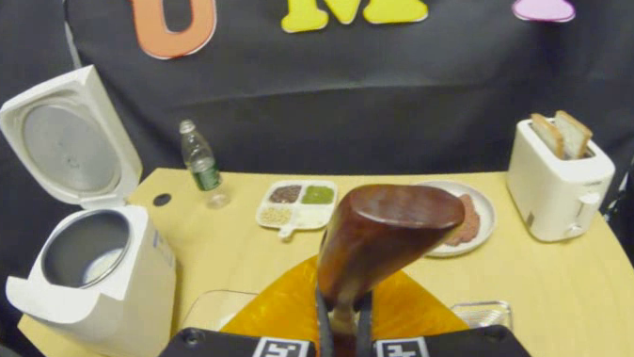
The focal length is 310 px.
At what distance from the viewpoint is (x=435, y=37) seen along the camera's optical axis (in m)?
0.59

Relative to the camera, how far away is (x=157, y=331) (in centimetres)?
33.0

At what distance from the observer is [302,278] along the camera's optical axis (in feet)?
0.41

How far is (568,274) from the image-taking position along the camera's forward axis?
33.7 cm

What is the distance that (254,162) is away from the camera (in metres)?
0.89

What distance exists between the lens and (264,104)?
77.8 centimetres

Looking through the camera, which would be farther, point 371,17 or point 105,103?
point 371,17

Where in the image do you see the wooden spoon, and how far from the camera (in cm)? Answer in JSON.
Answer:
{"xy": [381, 231], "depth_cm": 7.1}

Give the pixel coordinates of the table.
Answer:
[578,301]

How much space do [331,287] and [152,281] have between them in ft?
1.28

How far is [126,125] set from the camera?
89.6 cm

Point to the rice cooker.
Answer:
(99, 268)

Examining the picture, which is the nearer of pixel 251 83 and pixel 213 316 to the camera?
pixel 213 316

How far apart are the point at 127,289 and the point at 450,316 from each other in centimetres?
37.1

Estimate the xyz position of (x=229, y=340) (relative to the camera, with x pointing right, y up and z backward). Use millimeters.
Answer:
(-25, -54, -73)

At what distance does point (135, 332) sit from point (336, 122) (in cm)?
68.4

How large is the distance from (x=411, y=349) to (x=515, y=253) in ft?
1.55

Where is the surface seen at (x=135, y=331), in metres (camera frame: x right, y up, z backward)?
(-0.226, -0.225, -0.281)

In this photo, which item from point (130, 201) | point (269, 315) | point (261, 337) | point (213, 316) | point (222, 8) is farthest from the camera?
point (130, 201)

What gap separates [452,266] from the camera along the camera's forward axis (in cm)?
43.9

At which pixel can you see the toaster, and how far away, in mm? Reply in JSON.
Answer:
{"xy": [558, 188], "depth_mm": 349}
